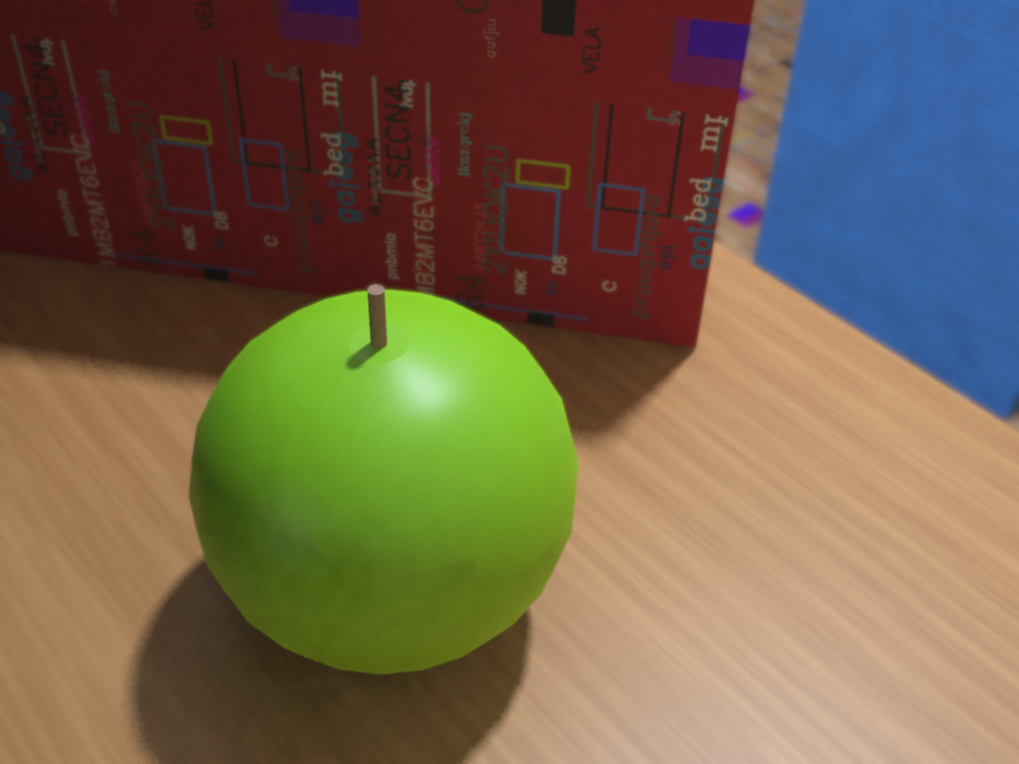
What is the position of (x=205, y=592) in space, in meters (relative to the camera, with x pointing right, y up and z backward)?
(-0.055, -0.038, -0.220)

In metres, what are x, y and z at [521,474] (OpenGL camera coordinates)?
(0.002, -0.014, -0.180)

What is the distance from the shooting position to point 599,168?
0.816 feet

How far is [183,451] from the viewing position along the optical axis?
247 millimetres

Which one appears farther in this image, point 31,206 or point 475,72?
point 31,206

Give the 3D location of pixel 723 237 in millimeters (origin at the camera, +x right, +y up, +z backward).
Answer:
(336, 228, -1917)

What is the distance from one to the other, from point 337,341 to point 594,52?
0.086m

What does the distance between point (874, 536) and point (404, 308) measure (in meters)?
0.105

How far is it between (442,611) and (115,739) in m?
0.062

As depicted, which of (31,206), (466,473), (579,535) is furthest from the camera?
(31,206)

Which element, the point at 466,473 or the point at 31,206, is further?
the point at 31,206

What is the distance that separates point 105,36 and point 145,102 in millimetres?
16

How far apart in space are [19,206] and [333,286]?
76 millimetres

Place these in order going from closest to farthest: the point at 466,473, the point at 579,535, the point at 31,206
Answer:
1. the point at 466,473
2. the point at 579,535
3. the point at 31,206

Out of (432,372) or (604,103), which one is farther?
(604,103)

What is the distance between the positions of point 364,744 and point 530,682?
0.030 meters

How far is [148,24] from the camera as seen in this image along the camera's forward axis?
246mm

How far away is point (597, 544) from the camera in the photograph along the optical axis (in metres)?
0.231

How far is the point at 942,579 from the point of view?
227mm

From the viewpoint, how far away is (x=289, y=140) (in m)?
0.258

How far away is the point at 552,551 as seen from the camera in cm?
19.0

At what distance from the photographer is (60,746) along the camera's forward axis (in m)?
0.196

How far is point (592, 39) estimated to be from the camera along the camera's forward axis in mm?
230
